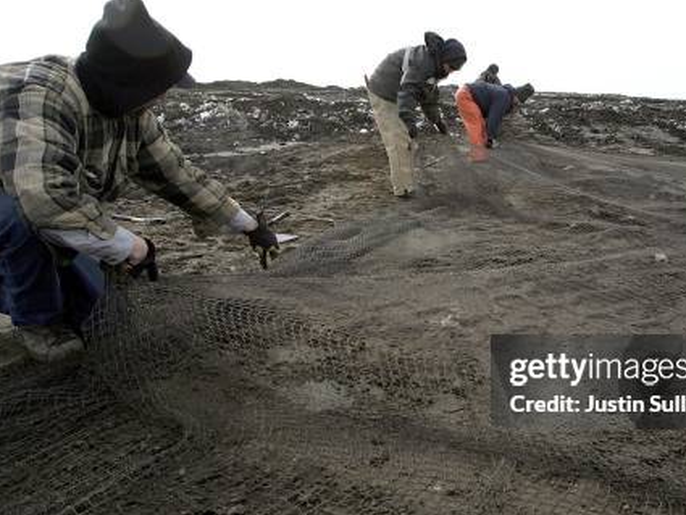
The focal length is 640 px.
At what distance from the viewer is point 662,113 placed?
464 inches

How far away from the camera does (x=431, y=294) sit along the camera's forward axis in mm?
2801

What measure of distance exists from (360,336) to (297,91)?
18.4 meters

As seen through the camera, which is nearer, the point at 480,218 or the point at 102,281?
the point at 102,281

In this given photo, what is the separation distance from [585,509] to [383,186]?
452 cm

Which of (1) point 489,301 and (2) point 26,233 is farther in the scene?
(1) point 489,301

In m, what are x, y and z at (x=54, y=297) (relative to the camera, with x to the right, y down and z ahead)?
(-0.97, 0.14, 2.25)

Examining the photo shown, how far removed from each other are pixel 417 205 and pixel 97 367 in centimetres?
310

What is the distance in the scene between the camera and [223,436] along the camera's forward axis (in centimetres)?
179

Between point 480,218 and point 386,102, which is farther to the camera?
point 386,102

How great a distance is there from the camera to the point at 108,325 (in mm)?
2011

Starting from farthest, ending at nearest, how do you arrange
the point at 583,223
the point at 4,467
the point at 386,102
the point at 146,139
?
1. the point at 386,102
2. the point at 583,223
3. the point at 146,139
4. the point at 4,467

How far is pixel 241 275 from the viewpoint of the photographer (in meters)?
2.74

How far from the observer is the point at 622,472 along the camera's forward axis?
1.52m

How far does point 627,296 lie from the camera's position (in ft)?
8.89

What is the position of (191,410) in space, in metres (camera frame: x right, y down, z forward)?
(-0.44, 0.45, 1.90)

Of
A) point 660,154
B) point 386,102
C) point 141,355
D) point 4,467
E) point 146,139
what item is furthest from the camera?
point 660,154

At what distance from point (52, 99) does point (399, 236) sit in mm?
2168

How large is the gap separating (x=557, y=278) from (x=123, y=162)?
6.26 ft

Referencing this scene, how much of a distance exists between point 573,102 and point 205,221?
1463 centimetres

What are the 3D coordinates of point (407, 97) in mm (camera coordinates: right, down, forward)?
(544, -1333, 5323)

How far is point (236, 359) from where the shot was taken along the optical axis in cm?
214

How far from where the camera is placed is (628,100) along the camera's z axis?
17817 millimetres
